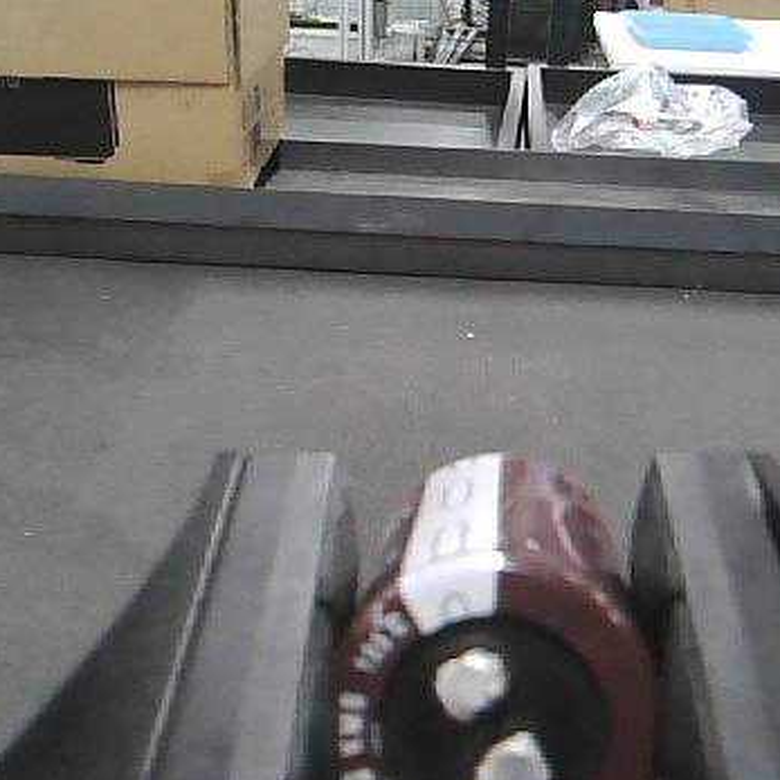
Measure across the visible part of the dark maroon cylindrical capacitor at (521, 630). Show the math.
True size ≈ 2.4 cm
Endpoints: (349, 630), (637, 630)
Size in the image = 637 - 349 = 288 px
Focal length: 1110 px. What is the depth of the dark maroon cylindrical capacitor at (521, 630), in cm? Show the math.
Distance = focal length × true size / size in the image = 1110 × 2.4 / 288 = 9.2 cm
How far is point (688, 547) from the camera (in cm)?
9.8
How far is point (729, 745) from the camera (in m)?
0.078
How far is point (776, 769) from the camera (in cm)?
7.6
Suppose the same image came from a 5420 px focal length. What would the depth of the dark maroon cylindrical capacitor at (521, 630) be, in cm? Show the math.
Distance = focal length × true size / size in the image = 5420 × 2.4 / 288 = 45.2 cm
